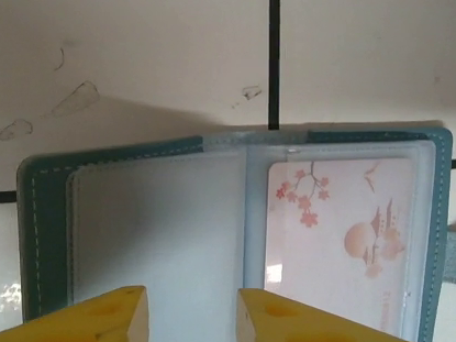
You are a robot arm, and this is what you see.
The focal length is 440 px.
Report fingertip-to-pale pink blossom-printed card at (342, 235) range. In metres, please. 0.078 metres
